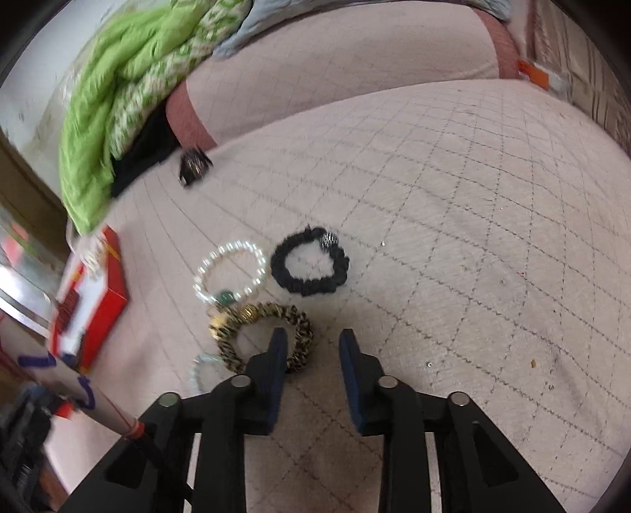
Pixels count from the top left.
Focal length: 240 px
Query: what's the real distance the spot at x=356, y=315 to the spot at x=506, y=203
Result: Going straight from the spot at x=356, y=315 to the spot at x=506, y=203 covers 5.8 inches.
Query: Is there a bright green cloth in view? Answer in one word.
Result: Yes
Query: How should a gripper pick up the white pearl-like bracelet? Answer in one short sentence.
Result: Pinch one side of its beaded band gently and lift it slowly so the beads aren't strained.
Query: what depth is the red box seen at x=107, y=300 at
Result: The camera depth at the red box seen at x=107, y=300 is 7.9 inches.
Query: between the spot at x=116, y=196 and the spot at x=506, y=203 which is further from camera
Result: Ranking the spot at x=116, y=196 and the spot at x=506, y=203 by depth, the farther comes out as the spot at x=116, y=196.
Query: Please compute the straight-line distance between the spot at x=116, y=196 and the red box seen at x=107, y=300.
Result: The distance of the spot at x=116, y=196 from the red box seen at x=107, y=300 is about 17.5 inches.
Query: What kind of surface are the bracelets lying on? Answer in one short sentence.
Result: They are lying on a pale pink quilted fabric with a stitched diamond pattern.
